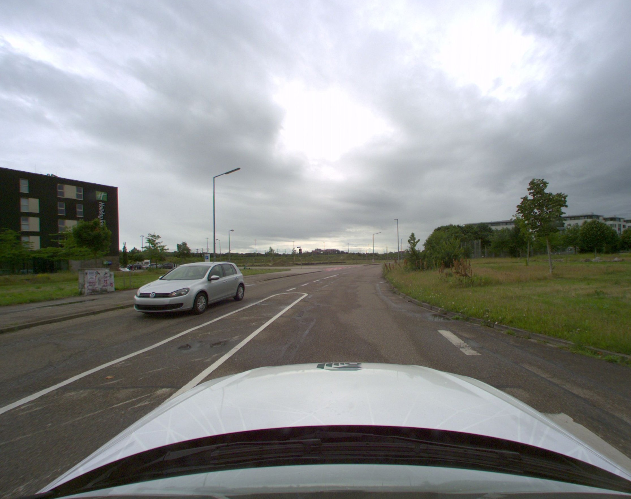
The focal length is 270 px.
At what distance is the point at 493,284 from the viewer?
1158cm

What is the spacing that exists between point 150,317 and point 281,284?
939 centimetres

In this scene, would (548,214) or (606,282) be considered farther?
(548,214)

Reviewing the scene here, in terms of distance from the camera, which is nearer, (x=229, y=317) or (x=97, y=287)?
(x=229, y=317)

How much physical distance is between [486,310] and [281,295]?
7283 millimetres

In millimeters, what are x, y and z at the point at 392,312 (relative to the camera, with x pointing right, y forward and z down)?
(2145, 7376, 1715)

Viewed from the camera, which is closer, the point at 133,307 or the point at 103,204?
the point at 133,307

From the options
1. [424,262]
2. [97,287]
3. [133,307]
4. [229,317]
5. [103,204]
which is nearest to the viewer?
[229,317]

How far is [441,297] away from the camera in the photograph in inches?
342

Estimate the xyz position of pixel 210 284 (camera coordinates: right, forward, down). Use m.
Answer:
(-3.20, 8.70, 1.07)

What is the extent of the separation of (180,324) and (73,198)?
6051cm

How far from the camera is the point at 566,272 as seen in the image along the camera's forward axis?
566 inches

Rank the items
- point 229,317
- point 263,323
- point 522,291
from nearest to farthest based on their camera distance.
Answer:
point 263,323 → point 229,317 → point 522,291

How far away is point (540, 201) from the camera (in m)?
15.8

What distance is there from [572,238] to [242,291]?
92.1 meters

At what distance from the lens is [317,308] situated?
7.97 meters

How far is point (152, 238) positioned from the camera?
135 feet

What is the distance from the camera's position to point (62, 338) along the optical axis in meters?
5.62

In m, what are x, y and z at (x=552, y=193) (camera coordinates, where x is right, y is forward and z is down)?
(13.95, 15.21, -3.23)

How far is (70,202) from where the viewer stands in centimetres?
5129

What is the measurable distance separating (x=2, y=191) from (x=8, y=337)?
191 ft

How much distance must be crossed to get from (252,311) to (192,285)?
193 cm

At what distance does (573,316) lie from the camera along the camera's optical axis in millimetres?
5383
